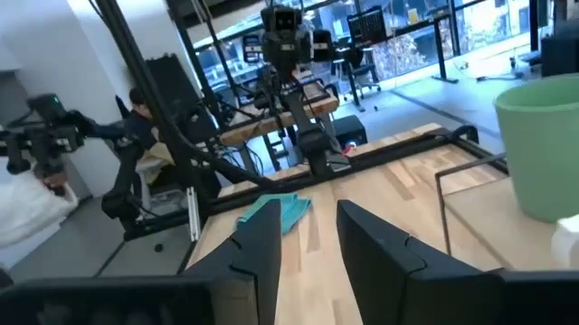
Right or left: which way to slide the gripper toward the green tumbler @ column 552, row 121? Looks like right.
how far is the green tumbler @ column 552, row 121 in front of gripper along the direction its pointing That'd be 0.136 m.
